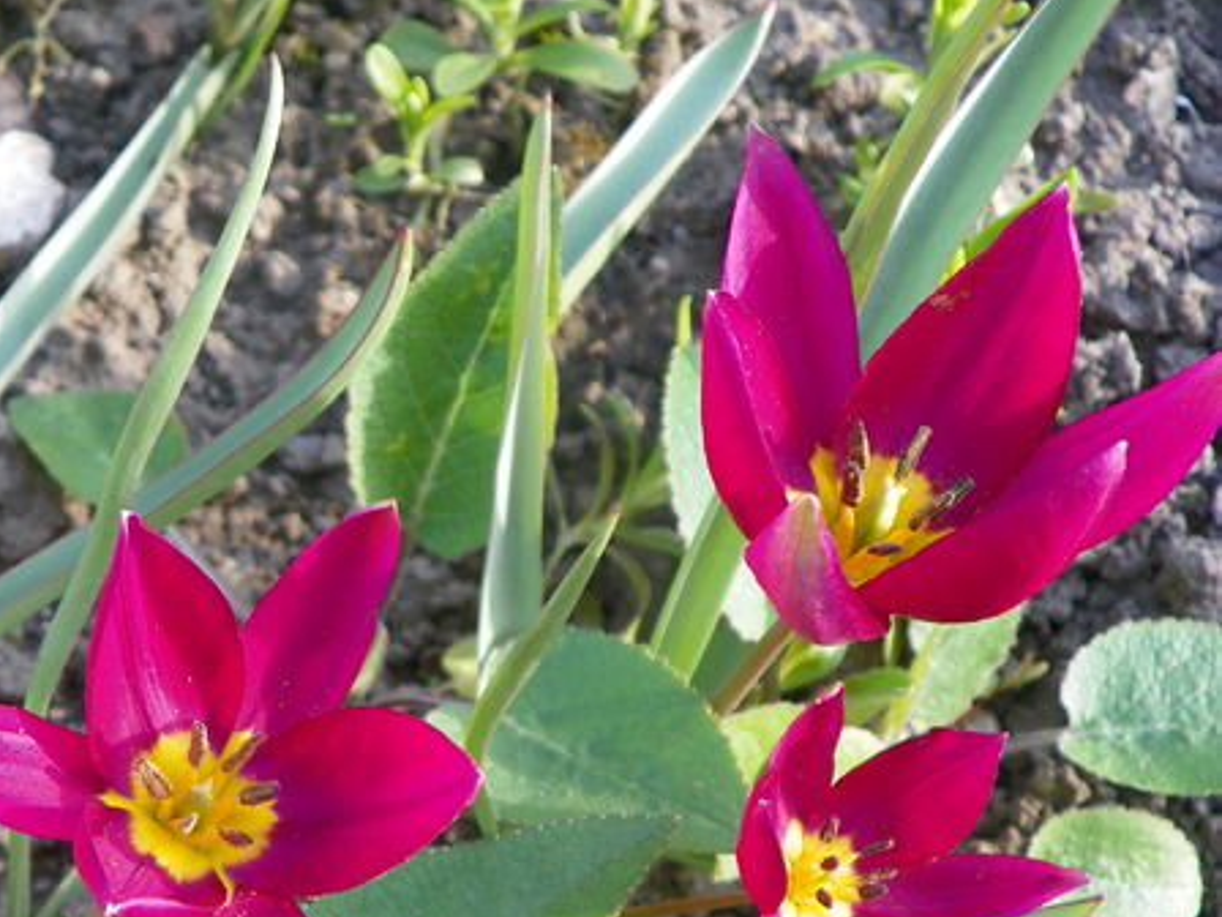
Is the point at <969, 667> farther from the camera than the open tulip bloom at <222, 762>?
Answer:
Yes.
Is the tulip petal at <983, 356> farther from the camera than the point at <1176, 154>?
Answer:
No.
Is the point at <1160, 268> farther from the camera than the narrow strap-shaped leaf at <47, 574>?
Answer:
Yes.
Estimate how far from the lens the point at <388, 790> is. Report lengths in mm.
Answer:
It's about 290 millimeters away.
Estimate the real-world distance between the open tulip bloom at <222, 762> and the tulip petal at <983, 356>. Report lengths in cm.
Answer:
8.8 centimeters
